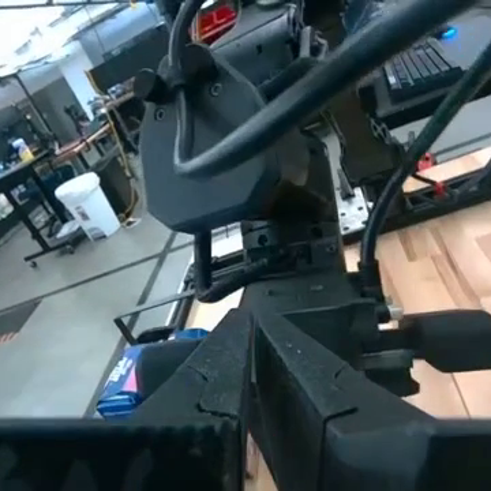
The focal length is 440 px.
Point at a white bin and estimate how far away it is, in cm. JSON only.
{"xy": [81, 197], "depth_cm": 428.3}
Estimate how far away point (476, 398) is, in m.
0.404
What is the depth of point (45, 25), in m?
5.277
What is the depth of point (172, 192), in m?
0.185
